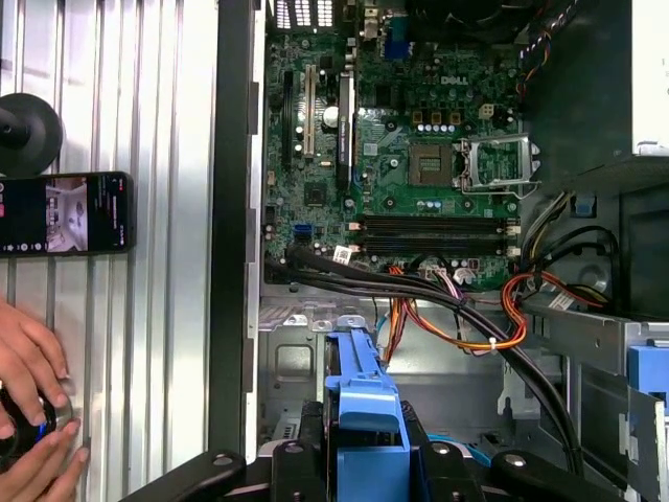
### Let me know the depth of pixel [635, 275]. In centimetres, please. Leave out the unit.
38.8

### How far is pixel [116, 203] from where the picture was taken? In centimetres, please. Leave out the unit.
39.6

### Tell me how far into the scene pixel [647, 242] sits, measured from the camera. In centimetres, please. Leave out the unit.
37.4

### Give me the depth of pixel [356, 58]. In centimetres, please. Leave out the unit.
33.7

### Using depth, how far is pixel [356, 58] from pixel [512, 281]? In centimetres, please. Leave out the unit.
23.5

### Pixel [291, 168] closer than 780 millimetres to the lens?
yes

